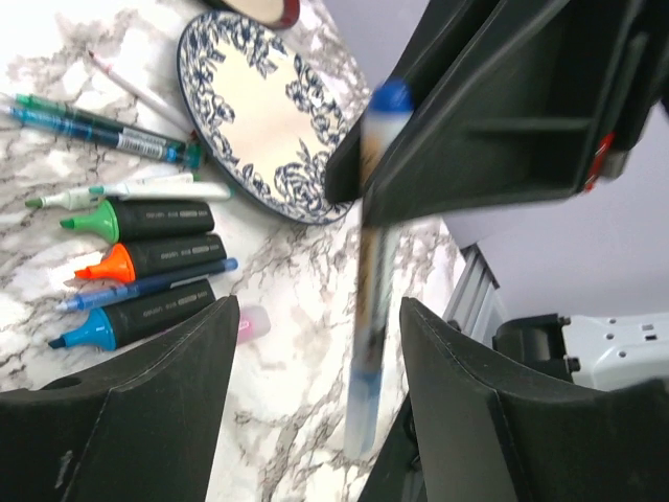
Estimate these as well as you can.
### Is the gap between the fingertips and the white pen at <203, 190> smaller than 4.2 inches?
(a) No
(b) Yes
(a)

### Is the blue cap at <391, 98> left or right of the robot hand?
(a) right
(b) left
(a)

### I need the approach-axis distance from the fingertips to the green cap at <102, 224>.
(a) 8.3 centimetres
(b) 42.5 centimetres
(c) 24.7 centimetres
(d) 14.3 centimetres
(a)

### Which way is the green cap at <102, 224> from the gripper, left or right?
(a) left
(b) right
(a)

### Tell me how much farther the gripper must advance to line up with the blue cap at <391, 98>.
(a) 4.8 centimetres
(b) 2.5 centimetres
(b)

